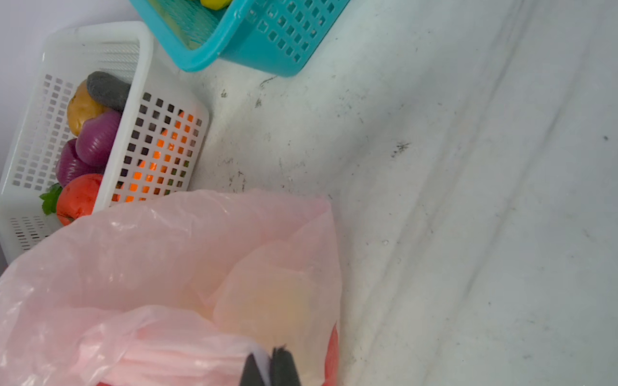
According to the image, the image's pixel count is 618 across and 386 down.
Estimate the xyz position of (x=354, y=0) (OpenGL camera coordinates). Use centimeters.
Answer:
(3.5, 14.6, -26.4)

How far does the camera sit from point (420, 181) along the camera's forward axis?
0.213 metres

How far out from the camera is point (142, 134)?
0.819ft

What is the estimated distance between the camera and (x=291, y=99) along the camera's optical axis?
0.926 ft

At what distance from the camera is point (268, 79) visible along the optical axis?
303 mm

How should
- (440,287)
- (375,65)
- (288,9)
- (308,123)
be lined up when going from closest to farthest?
(440,287) → (288,9) → (375,65) → (308,123)

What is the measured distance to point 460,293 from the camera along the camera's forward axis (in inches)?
7.53

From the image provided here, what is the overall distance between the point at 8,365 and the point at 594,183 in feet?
0.850

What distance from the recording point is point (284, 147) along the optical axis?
0.909 feet

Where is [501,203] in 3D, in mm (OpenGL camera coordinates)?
(101, -5, -189)

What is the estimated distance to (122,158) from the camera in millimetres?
227

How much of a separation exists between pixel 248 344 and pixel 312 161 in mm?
176

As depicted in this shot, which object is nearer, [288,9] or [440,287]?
[440,287]

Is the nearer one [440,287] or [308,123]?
[440,287]

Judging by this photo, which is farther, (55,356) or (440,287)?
(440,287)

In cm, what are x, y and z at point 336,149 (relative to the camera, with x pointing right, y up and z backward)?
(1.9, 3.1, -24.9)

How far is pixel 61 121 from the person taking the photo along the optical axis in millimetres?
450

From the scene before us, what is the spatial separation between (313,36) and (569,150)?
177 mm

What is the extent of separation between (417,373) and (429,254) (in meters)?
0.063

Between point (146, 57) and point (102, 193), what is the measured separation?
0.104 metres

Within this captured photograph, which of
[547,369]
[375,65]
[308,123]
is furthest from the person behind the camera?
[308,123]

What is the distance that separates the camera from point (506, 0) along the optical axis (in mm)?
205

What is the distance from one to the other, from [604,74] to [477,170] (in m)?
0.067
